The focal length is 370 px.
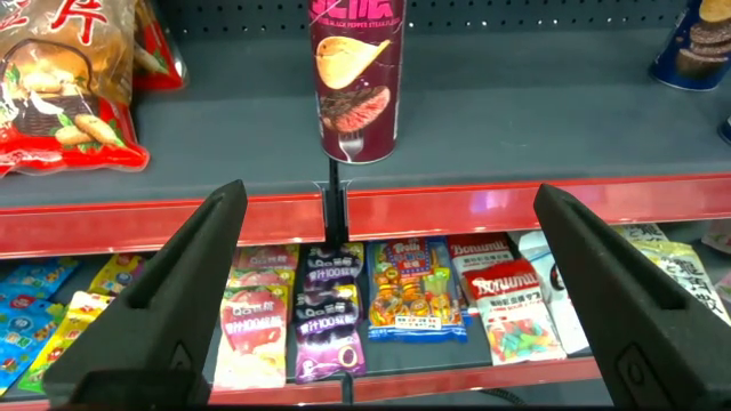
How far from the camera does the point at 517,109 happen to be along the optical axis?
36.4 centimetres

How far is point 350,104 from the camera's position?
0.853 ft

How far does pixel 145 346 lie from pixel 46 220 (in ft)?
0.864

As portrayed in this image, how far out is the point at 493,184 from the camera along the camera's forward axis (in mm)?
291

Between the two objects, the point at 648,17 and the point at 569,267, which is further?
the point at 648,17

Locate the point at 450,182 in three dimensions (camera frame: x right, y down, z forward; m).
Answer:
(0.069, -0.023, 0.294)

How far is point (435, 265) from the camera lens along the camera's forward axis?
2.280 ft

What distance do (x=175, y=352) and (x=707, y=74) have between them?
52.1cm

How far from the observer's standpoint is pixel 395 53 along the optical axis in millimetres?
242

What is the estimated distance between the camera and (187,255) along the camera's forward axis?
0.089 meters

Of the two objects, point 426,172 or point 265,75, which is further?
point 265,75

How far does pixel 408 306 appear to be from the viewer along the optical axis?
643 mm

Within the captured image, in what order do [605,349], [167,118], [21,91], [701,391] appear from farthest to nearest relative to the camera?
[167,118]
[21,91]
[605,349]
[701,391]

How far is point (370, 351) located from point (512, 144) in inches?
16.39

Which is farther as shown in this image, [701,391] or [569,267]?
[569,267]

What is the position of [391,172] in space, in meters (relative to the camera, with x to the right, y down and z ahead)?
(0.023, -0.031, 0.298)

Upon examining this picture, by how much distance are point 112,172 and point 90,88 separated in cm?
6.3

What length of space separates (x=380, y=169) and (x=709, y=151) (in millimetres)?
292

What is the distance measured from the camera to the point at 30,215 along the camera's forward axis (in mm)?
258

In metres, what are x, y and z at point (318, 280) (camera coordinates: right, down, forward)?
(-0.079, 0.123, 0.668)

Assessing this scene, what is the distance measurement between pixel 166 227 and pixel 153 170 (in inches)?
2.39

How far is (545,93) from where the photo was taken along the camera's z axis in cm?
38.4

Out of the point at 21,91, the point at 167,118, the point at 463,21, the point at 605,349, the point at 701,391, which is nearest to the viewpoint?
the point at 701,391
